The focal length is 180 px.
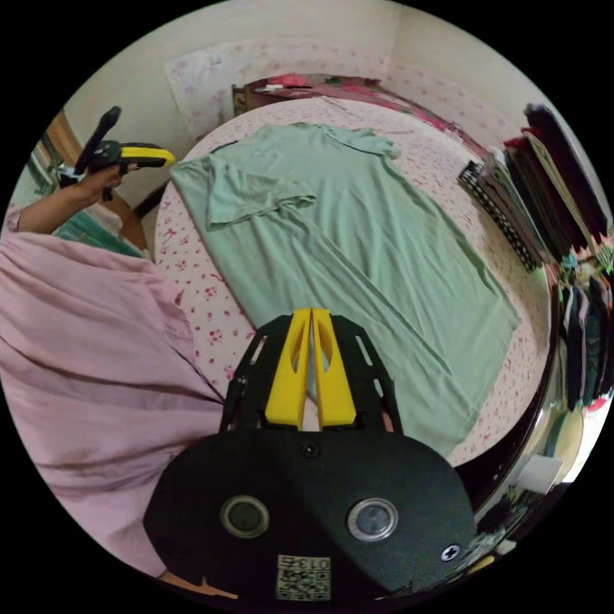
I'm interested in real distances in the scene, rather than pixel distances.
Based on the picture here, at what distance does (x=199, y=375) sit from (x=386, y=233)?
32.7 cm

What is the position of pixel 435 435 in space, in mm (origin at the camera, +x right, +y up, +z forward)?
(182, -171, 177)

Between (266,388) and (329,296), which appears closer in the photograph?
(266,388)

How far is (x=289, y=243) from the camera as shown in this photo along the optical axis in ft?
0.77

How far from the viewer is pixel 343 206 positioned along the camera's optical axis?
0.834 ft

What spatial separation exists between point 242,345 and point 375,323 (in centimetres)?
16.3

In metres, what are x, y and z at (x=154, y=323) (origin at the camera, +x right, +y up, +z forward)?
(-0.190, -0.014, 0.179)

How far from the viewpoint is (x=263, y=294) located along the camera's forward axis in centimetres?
21.6

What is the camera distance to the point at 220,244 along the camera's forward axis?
0.23 metres

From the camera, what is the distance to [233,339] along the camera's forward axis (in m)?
0.21

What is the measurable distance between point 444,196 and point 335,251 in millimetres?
346

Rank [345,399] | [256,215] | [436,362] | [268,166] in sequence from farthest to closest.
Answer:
1. [268,166]
2. [256,215]
3. [436,362]
4. [345,399]

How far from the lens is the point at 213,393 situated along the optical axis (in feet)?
0.62

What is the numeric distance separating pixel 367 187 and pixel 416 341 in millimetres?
272

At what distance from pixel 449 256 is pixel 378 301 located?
0.589ft

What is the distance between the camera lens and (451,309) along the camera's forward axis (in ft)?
0.73

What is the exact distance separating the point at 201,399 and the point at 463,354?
1.196 ft

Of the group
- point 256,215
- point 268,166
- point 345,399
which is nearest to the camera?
point 345,399

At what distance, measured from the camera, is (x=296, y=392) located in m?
0.07

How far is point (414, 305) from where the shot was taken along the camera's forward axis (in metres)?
0.22

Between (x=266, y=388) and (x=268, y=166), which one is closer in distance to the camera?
(x=266, y=388)

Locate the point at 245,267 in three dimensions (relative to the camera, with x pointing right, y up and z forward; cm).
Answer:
(-8.0, 5.9, 22.5)
